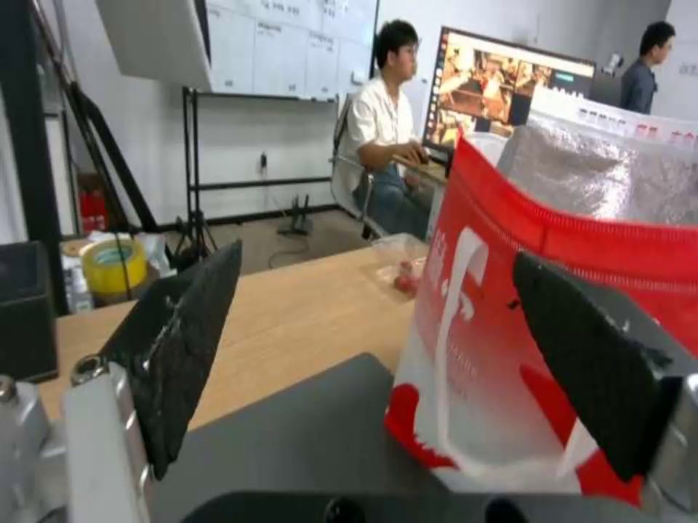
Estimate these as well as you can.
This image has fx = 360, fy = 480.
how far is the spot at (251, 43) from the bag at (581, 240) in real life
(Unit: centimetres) about 276.8 cm
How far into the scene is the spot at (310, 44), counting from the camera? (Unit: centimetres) about 286.3 cm
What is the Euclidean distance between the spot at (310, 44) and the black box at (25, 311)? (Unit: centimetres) about 282.5 cm
